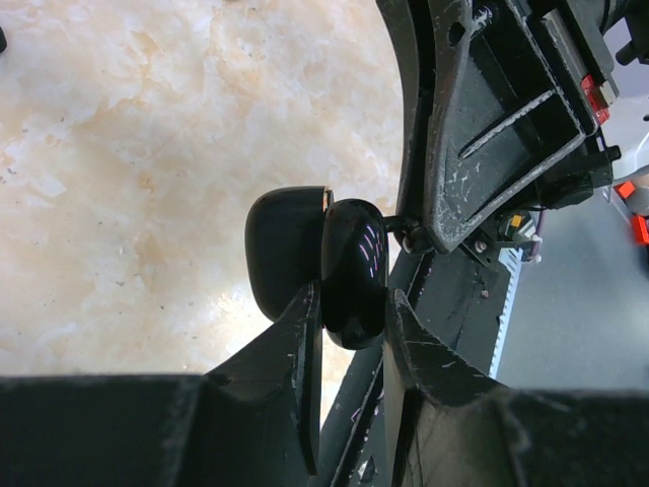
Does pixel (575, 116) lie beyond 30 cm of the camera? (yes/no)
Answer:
no
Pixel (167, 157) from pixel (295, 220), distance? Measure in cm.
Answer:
approximately 21.2 cm
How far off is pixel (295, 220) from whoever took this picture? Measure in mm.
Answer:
approximately 144 mm
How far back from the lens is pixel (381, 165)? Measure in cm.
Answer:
approximately 44.6 cm
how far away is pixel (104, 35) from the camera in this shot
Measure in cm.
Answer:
approximately 32.0 cm
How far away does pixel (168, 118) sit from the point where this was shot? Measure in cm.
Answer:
approximately 33.1 cm
